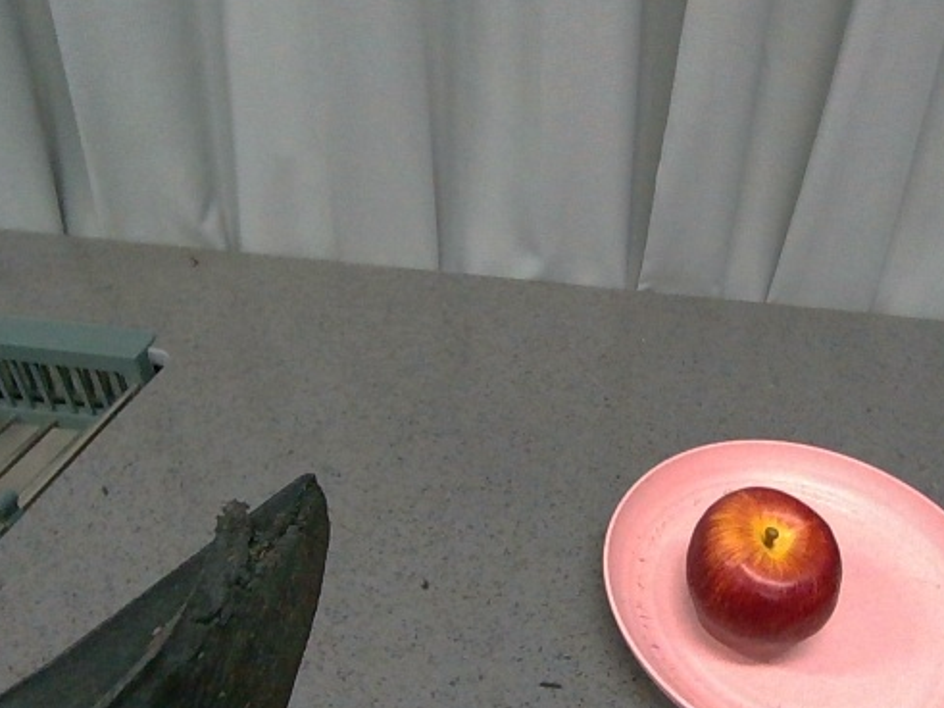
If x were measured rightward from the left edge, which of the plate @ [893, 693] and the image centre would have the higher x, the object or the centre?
the object

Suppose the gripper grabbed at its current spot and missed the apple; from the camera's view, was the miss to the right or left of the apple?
left

